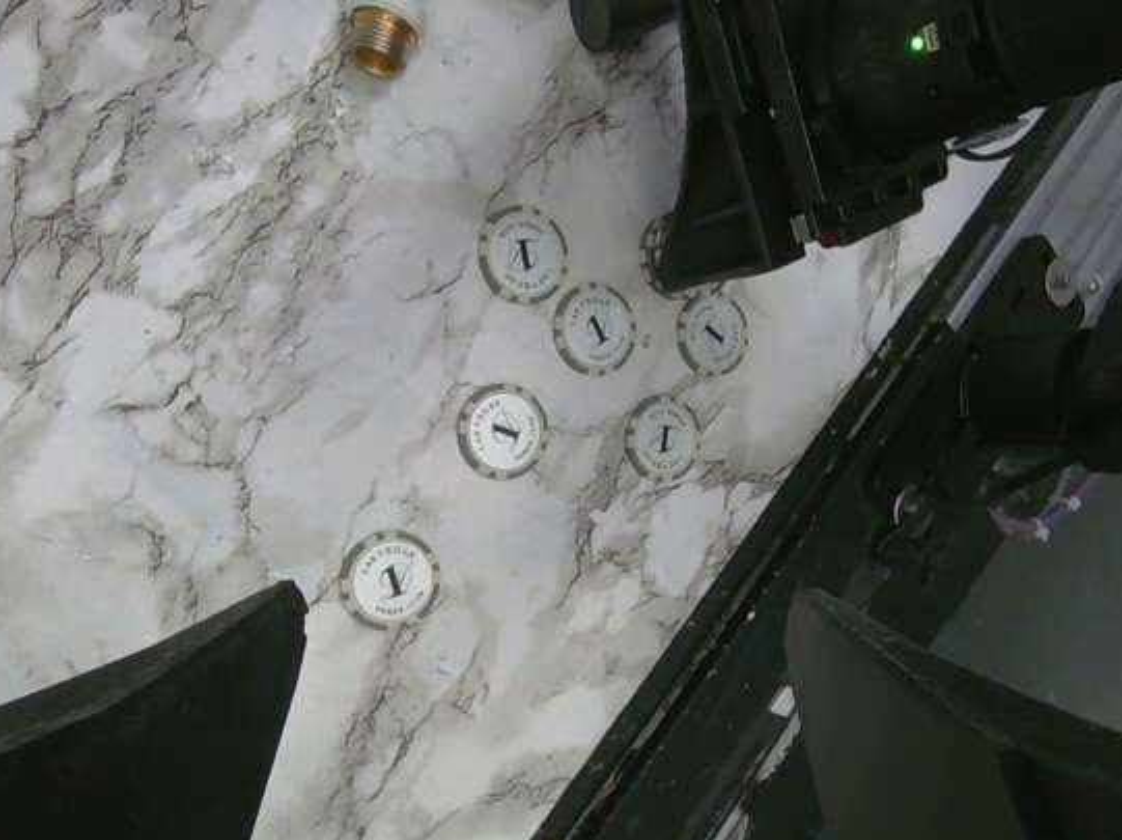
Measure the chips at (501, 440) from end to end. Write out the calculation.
Actual size: about 4.0 cm
Edge pixels: (501, 384), (501, 480)
Size in pixels = 480 - 384 = 96 px
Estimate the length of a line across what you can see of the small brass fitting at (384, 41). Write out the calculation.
Actual size: about 2.4 cm
Edge pixels: (349, 41), (417, 41)
Size in pixels = 417 - 349 = 68 px
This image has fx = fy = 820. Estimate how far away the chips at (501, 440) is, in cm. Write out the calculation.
Distance from the camera = focal length * actual size / size in pixels = 820 * 4.0 / 96 = 34.2 cm
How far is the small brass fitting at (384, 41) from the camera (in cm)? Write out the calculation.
Distance from the camera = focal length * actual size / size in pixels = 820 * 2.4 / 68 = 28.9 cm
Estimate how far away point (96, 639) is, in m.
0.281
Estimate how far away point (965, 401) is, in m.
0.452
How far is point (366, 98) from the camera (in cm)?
30.5
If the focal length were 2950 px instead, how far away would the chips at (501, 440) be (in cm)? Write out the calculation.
Distance from the camera = focal length * actual size / size in pixels = 2950 * 4.0 / 96 = 122.9 cm
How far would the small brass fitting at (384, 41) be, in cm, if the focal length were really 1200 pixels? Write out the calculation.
Distance from the camera = focal length * actual size / size in pixels = 1200 * 2.4 / 68 = 42.4 cm
